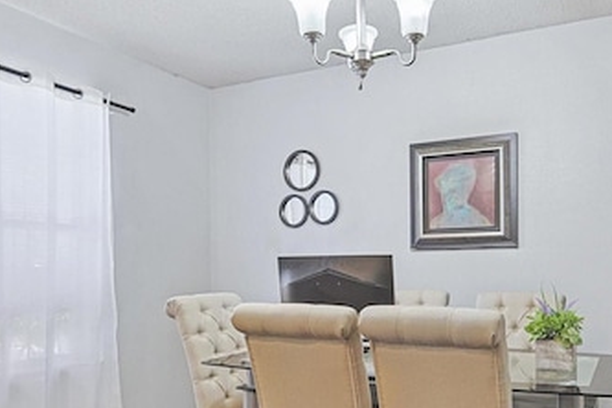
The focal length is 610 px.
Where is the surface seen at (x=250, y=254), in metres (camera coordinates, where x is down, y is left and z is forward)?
(0.38, 0.39, 4.47)

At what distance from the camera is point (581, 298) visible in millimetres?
3177

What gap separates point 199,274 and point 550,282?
2511 mm

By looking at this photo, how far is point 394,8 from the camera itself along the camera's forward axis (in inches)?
128

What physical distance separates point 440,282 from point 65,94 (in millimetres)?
2379

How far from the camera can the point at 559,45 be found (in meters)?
3.39

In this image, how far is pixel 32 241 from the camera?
3.30 m

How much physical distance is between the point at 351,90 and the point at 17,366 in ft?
8.36

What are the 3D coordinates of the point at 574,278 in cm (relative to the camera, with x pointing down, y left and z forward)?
(41, -150, 321)

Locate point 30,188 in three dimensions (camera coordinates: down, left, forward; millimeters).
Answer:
(-63, 1401, 3321)

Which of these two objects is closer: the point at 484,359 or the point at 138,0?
the point at 484,359

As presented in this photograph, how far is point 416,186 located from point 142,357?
210cm

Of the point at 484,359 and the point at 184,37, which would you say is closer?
the point at 484,359

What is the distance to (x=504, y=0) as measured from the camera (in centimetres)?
312

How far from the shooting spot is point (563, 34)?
3381 millimetres

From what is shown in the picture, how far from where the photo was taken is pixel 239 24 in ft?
11.7

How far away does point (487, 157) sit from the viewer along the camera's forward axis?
3.55 meters

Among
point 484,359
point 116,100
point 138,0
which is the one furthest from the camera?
point 116,100

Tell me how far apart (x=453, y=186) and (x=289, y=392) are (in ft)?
6.74

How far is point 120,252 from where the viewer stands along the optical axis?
3956 mm

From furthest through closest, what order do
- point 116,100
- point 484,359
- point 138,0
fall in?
point 116,100, point 138,0, point 484,359

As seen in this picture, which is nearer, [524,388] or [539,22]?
[524,388]

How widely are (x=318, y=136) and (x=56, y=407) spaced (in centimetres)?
231
